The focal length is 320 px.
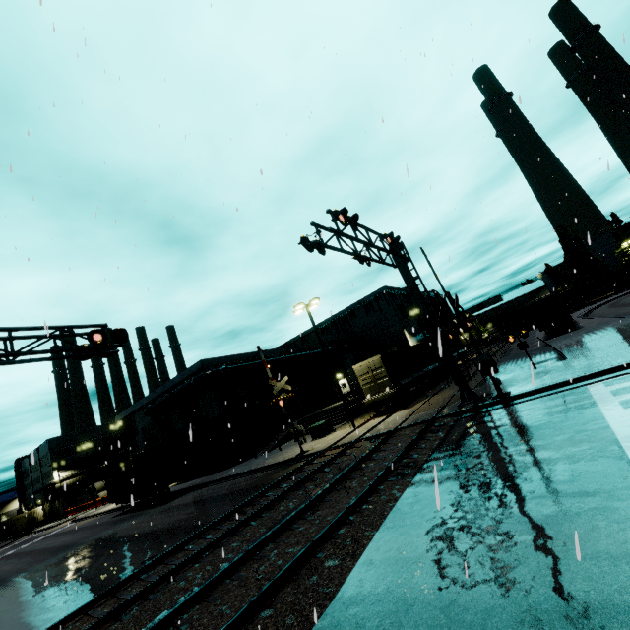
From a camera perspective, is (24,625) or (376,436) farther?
(376,436)

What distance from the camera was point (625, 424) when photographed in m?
7.23

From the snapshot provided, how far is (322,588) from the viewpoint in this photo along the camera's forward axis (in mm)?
5574

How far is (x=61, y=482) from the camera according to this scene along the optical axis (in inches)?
2368

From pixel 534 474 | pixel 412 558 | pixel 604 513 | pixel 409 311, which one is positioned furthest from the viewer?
pixel 409 311

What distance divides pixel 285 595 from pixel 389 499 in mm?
3597

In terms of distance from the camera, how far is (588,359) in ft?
46.5

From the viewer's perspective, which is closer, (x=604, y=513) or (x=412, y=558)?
(x=604, y=513)

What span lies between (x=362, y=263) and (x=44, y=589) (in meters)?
19.9

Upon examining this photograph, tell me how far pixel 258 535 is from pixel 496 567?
7.41 meters

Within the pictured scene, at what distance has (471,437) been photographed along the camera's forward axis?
1079 centimetres

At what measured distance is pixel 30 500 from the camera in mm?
70750

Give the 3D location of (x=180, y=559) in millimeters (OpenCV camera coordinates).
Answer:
(-4246, 7729, 9953)

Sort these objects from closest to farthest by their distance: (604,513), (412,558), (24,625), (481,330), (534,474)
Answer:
(604,513) < (412,558) < (534,474) < (24,625) < (481,330)

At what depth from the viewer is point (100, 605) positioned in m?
8.71

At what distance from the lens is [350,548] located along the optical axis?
6.53 meters

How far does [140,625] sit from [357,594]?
5.38 m

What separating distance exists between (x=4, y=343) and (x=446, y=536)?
14.5 metres

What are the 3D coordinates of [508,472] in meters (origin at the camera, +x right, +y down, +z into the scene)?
(4.44, 3.60, 7.23)

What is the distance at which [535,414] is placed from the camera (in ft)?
34.2

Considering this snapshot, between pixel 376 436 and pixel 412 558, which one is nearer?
pixel 412 558

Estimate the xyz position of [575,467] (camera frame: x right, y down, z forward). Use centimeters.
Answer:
(521, 304, 630)

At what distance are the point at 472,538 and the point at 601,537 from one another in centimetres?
181
